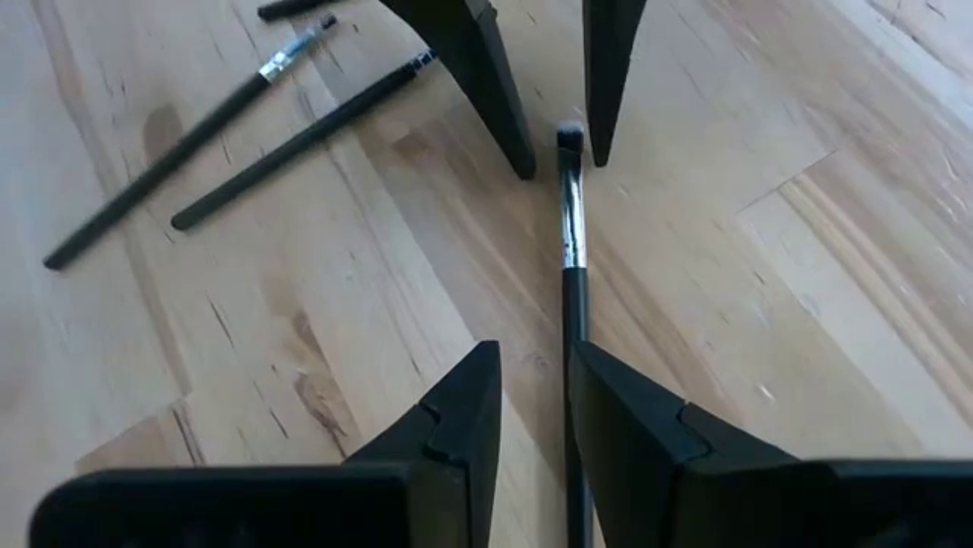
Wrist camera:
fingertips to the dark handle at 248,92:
16.4 cm
